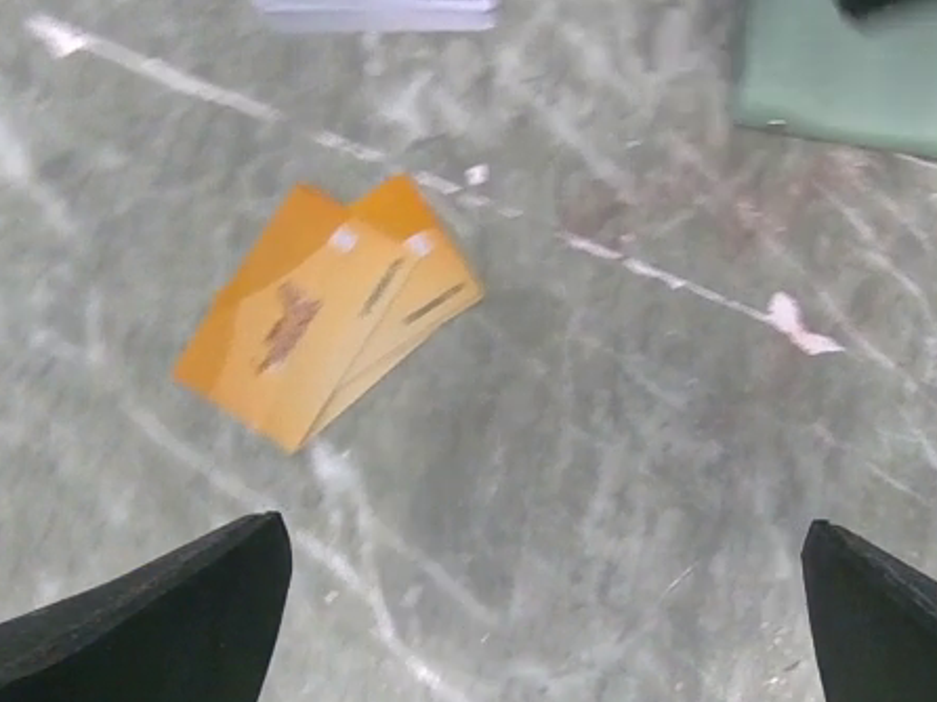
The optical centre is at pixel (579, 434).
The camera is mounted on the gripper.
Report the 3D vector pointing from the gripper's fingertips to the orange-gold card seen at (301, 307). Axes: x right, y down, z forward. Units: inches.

(-3.8, -2.5, 7.2)

